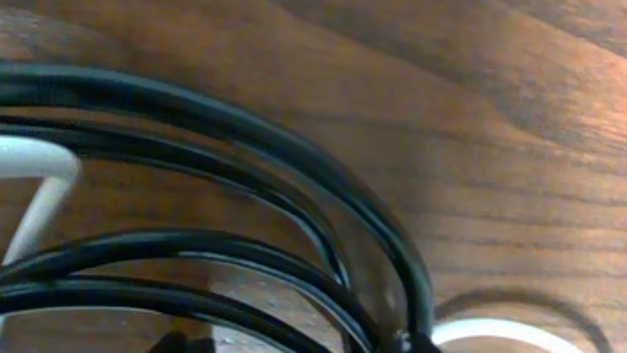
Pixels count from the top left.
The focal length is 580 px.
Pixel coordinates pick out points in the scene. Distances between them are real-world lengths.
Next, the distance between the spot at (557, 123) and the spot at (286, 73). 0.057 m
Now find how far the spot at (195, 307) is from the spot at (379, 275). 0.035 m
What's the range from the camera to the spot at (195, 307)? 0.096 m
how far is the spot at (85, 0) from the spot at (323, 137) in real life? 0.044 m
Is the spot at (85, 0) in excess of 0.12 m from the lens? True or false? false
